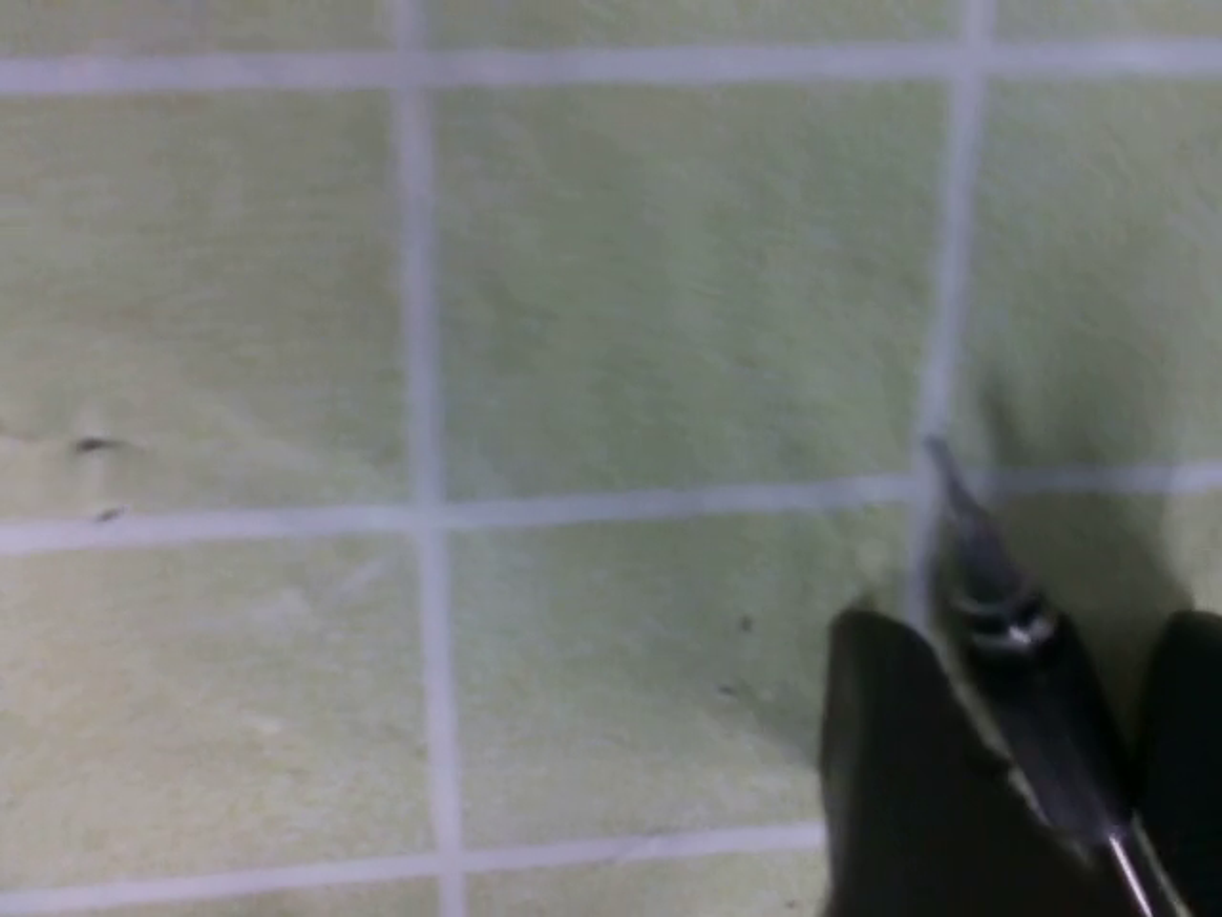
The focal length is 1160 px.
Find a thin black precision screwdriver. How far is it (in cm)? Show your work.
Position in the image: (1024, 654)
Endpoints: (989, 709), (1089, 659)
Span in pixels = sqrt((1089 - 989)^2 + (709 - 659)^2) = 112 px
True span: about 1.1 cm
Depth = focal length * true span / span in pixels = 1160 * 1.1 / 112 = 11.4 cm
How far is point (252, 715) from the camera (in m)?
0.126
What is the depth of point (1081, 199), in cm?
11.5
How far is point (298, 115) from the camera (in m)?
0.108
